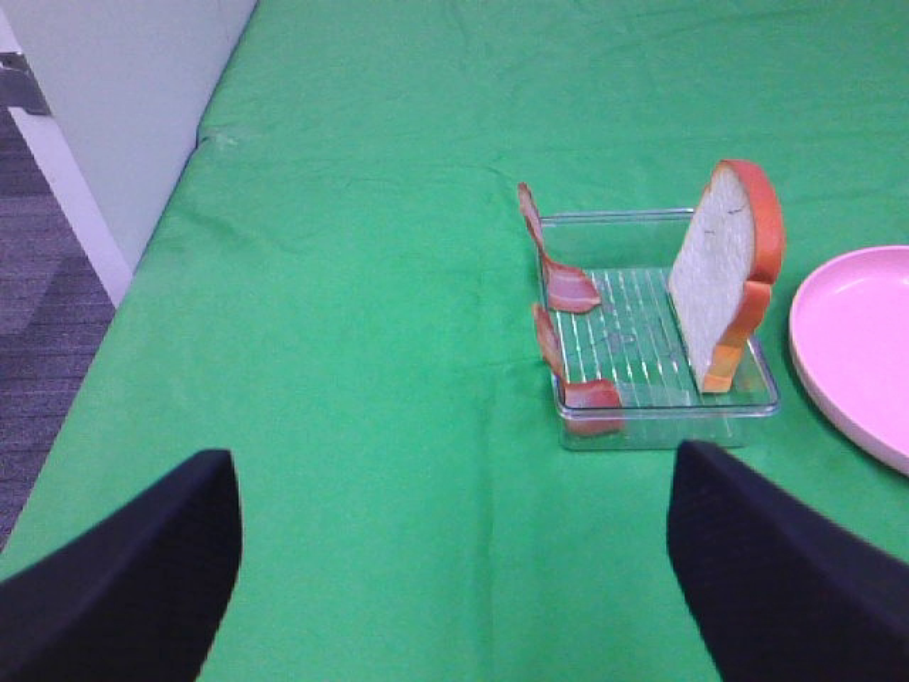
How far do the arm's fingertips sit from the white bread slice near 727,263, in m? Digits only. 0.371
